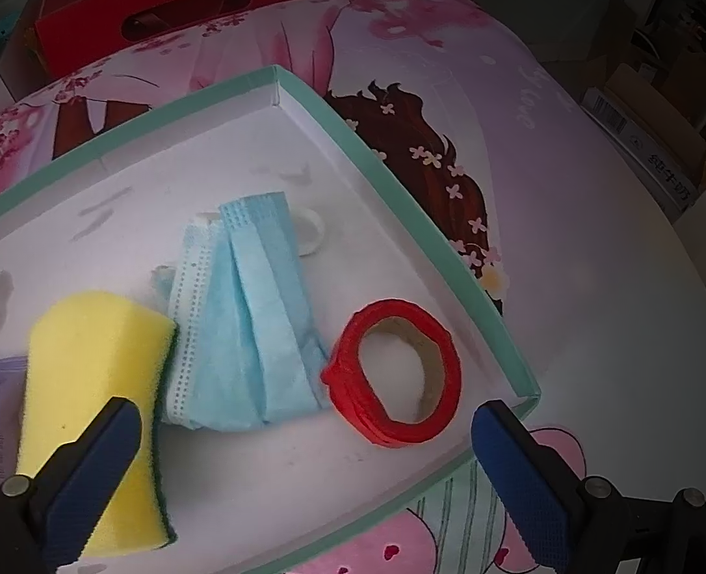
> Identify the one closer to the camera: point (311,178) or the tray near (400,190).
Looks like the tray near (400,190).
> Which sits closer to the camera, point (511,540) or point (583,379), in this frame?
Pretty sure it's point (511,540).
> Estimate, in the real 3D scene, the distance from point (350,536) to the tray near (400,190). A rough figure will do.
Close to 6 inches.
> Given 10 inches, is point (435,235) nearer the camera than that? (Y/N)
Y
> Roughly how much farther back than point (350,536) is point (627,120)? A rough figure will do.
Point (627,120) is 10 inches farther back.
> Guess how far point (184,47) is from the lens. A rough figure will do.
Approximately 11 inches.
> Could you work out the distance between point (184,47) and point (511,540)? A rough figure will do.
approx 16 inches
